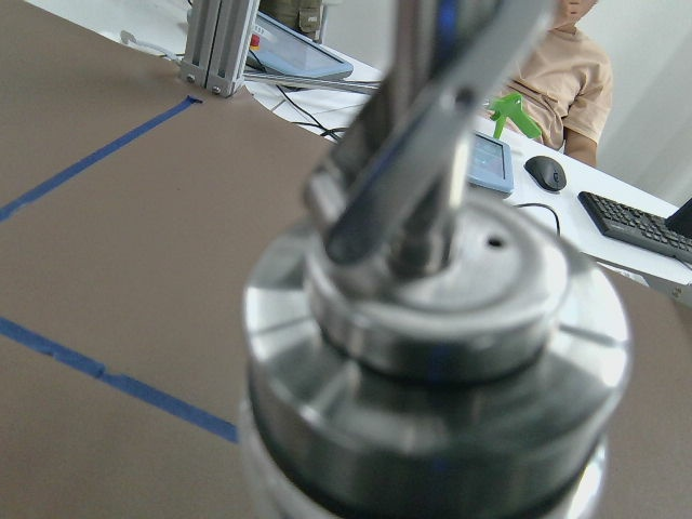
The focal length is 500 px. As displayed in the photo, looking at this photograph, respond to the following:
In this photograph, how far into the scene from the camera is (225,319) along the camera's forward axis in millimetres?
343

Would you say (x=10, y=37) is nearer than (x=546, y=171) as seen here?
Yes

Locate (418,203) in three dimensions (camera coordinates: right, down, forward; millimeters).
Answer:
(17, -12, 115)

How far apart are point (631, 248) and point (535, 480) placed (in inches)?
37.46

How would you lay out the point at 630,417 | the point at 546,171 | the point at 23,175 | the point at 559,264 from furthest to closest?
the point at 546,171
the point at 630,417
the point at 23,175
the point at 559,264

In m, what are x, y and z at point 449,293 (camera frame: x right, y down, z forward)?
(0.025, 0.009, 0.121)

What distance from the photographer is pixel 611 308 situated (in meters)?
0.13

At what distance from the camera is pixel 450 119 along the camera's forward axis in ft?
0.34

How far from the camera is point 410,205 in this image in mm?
113

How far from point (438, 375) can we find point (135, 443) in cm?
20.8

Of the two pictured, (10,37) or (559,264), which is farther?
(10,37)

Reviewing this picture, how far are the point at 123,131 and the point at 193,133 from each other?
0.218 feet

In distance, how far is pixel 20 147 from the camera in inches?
15.81

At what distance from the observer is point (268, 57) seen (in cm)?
93.4

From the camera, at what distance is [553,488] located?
12.4 cm

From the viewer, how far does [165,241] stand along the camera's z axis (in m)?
0.38

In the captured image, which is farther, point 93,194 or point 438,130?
point 93,194

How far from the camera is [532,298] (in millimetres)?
120

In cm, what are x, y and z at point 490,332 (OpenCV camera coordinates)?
(3.2, 1.7, 11.3)

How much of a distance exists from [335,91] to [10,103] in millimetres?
587

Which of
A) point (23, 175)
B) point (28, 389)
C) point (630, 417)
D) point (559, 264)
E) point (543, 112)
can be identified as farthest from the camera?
point (543, 112)

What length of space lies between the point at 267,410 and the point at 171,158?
38.9 centimetres
